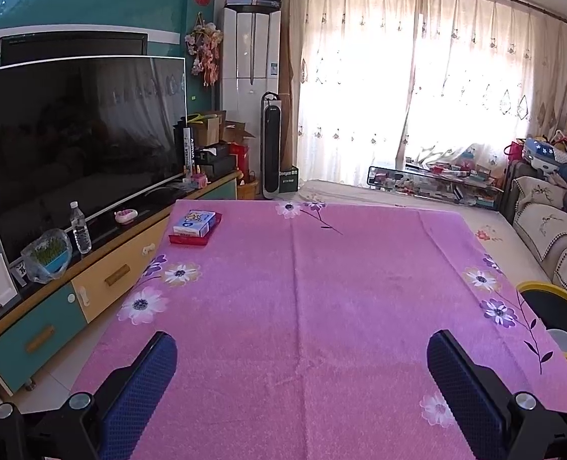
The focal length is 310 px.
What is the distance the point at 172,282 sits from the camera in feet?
1.31

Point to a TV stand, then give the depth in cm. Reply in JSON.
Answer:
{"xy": [115, 266], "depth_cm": 125.8}

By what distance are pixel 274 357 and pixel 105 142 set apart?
1.59m

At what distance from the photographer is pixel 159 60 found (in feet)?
5.26

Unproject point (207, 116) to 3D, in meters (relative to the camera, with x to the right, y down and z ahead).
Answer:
(-0.543, -0.804, 2.047)

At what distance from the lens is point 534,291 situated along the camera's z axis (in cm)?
46.6

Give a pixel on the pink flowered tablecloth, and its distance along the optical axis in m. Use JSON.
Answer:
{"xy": [301, 312], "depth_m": 0.350}

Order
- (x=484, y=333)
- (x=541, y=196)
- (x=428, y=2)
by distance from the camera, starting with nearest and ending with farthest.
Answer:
(x=484, y=333) → (x=541, y=196) → (x=428, y=2)

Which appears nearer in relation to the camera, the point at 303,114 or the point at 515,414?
the point at 515,414

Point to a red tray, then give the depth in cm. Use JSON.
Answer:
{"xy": [187, 240], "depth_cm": 49.4}

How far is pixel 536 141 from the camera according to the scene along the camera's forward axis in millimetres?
1794

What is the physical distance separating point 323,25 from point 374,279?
2891 mm

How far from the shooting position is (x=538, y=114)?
2.06 metres

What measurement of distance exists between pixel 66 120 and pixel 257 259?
1326 millimetres

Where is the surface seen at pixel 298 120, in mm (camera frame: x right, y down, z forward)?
(134, -1075, 2897)

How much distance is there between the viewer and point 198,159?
6.705 feet

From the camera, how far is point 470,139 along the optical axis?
2.47 metres

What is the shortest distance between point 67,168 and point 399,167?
2.67 metres

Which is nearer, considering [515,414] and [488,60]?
[515,414]

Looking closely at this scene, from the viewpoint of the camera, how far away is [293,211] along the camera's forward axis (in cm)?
60.2
